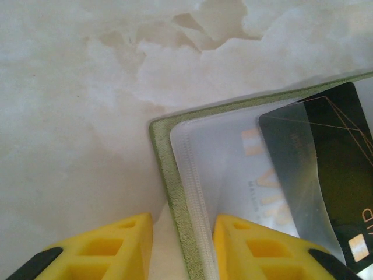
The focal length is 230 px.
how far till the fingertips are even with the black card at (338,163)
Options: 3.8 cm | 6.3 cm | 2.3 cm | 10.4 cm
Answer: 2.3 cm
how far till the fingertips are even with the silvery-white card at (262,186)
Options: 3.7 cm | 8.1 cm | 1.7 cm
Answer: 1.7 cm
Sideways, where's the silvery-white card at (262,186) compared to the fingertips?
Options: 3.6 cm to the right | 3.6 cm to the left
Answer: 3.6 cm to the right
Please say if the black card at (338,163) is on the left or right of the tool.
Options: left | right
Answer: right
